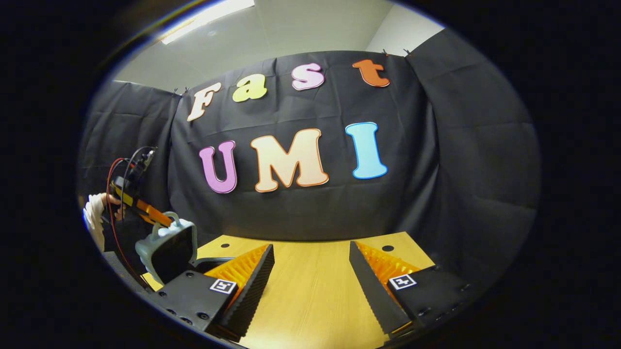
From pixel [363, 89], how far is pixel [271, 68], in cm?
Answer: Roughly 65.4 cm in a straight line.
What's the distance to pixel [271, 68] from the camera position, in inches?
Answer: The depth is 31.5 in.
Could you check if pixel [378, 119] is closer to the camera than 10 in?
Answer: No.
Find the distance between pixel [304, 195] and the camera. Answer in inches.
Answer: Its depth is about 29.6 in.
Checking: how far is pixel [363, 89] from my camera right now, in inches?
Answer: Close to 29.3 in.
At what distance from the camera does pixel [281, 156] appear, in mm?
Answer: Pixel [281, 156] sits about 763 mm away.
